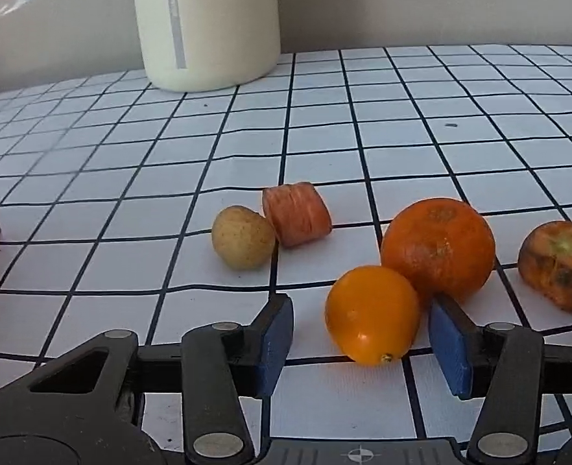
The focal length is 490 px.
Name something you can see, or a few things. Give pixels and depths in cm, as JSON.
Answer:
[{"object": "small tan fruit", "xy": [243, 237], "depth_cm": 19.8}, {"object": "small orange", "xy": [373, 313], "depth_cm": 15.0}, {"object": "brownish fruit", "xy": [561, 264], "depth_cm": 15.7}]

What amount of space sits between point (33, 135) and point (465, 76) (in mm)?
389

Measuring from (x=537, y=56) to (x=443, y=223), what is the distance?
382mm

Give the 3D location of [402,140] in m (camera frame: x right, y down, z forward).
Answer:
(0.074, -0.059, 0.301)

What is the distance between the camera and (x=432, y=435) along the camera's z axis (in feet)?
0.441

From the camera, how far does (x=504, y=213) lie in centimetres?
22.3

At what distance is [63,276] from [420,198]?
0.185 metres

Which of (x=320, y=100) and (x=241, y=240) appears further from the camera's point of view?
(x=320, y=100)

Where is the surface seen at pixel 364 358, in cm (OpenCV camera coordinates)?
(2.4, 4.1, 15.2)

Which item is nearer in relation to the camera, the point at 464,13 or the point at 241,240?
the point at 241,240

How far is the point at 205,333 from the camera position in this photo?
10.3cm

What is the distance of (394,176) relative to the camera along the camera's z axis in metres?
0.264

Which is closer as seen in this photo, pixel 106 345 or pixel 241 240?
pixel 106 345

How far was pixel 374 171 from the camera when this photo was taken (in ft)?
0.886

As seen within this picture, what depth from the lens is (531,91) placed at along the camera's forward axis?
35.4 centimetres

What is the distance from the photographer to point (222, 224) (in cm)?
20.2

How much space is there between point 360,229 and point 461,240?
73mm

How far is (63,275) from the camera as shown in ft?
0.725
